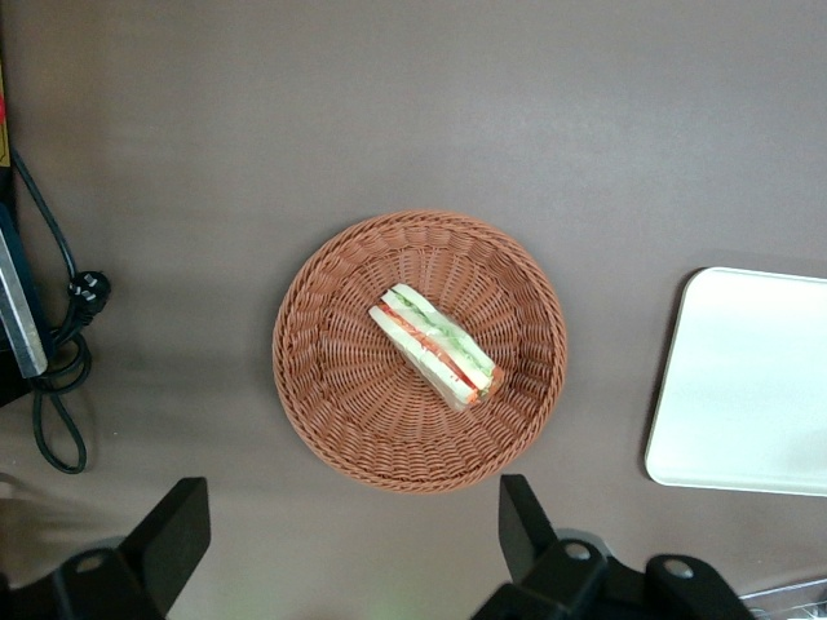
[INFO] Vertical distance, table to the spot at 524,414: 0.040 meters
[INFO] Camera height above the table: 0.530 meters
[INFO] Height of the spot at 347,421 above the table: 0.015 meters
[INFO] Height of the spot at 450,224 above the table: 0.053 meters
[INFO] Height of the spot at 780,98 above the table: 0.000 meters
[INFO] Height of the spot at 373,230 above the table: 0.054 meters
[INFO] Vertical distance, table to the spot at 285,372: 0.054 meters
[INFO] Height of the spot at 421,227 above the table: 0.043 meters
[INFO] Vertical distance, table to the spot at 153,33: 0.000 meters
